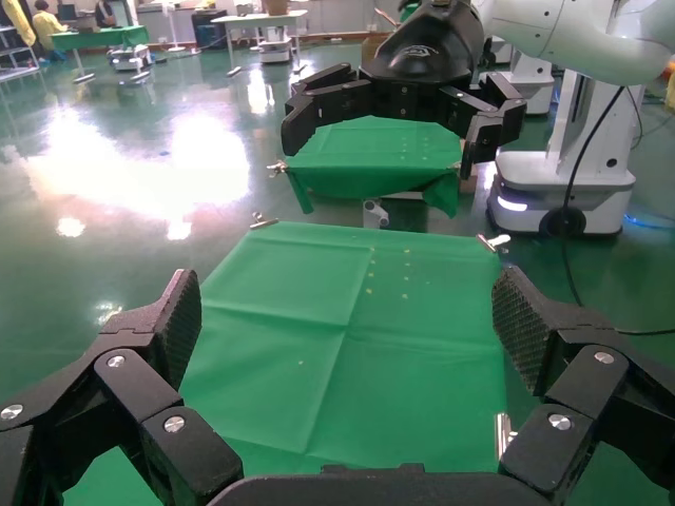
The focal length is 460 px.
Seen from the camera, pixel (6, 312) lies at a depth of 1.7m.
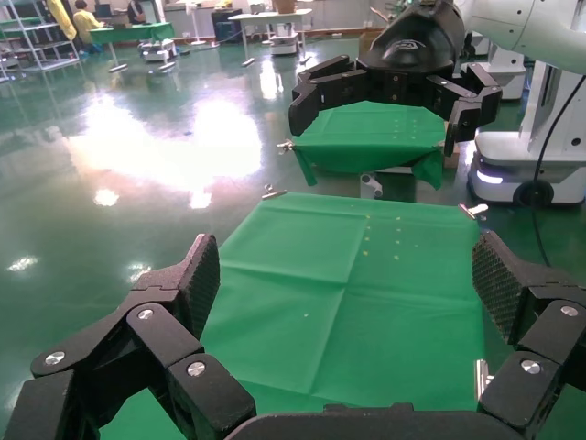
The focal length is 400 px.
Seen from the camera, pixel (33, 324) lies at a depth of 1.6m.
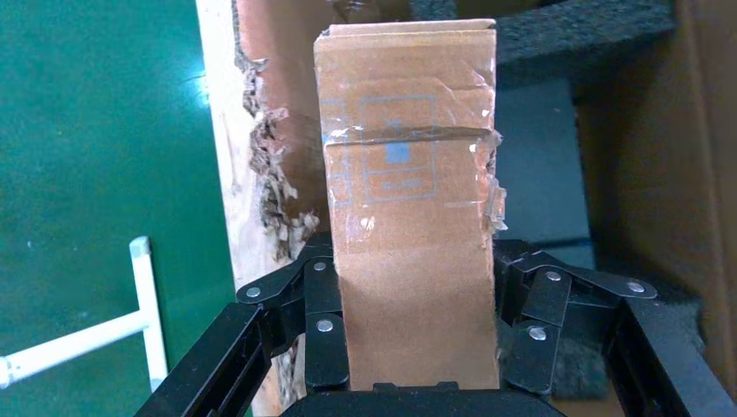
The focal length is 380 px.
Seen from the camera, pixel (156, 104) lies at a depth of 0.5m.
